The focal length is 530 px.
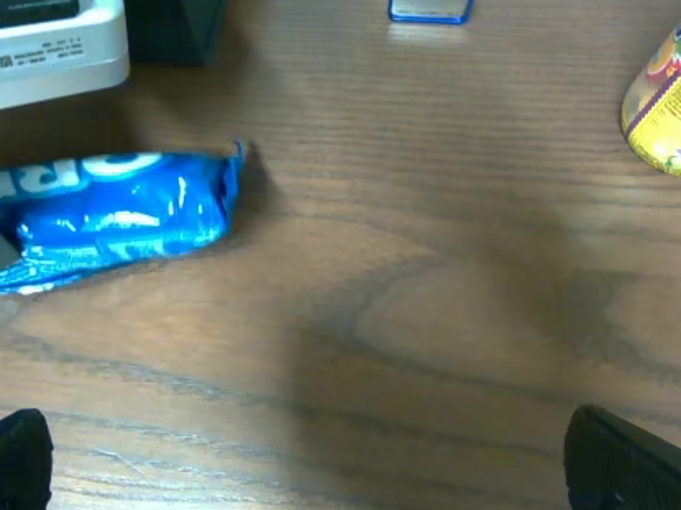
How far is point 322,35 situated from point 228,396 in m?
0.181

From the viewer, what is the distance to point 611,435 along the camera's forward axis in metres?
0.086

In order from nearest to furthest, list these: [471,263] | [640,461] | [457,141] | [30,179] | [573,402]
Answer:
[640,461], [30,179], [573,402], [471,263], [457,141]

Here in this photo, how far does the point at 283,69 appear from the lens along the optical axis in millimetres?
258

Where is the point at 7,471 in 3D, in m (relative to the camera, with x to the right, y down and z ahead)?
(-0.053, 0.034, 0.080)

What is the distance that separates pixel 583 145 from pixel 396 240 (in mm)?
97

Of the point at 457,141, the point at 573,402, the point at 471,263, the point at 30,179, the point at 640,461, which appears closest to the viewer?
the point at 640,461

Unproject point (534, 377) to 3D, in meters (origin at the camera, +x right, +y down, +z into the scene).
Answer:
(0.072, 0.046, 0.204)

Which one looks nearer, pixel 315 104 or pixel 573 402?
pixel 573 402

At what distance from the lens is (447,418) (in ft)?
0.649

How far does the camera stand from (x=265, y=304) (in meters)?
0.213

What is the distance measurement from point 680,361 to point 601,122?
10.9cm

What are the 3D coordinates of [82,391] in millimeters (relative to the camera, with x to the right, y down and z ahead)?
(-99, 52, 197)

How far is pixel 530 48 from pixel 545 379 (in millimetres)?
161

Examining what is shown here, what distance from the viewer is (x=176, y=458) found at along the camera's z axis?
0.621ft

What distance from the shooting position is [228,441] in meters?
0.192

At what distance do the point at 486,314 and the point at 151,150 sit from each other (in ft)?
0.534

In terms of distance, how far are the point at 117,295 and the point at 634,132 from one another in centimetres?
22.9

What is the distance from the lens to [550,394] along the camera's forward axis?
7.96 inches

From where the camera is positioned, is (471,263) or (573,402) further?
(471,263)

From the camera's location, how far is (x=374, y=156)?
24.0 centimetres

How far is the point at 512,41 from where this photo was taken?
26.7 cm
